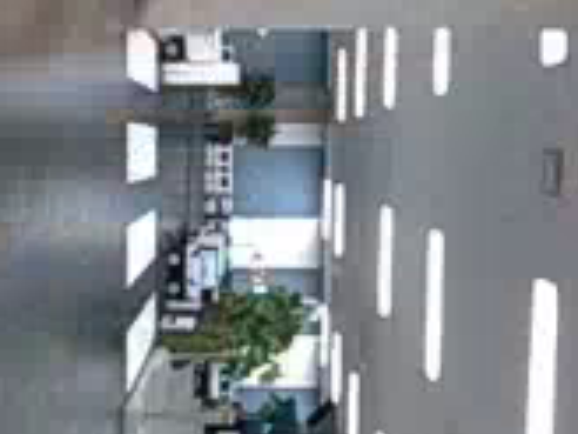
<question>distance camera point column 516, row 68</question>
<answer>I'd estimate 4.73 metres.</answer>
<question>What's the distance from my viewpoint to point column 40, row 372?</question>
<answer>The depth is 4.01 metres.</answer>
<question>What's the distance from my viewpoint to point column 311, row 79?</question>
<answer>12.14 metres or so.</answer>
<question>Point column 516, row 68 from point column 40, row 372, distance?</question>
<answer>Close to 3.29 metres.</answer>
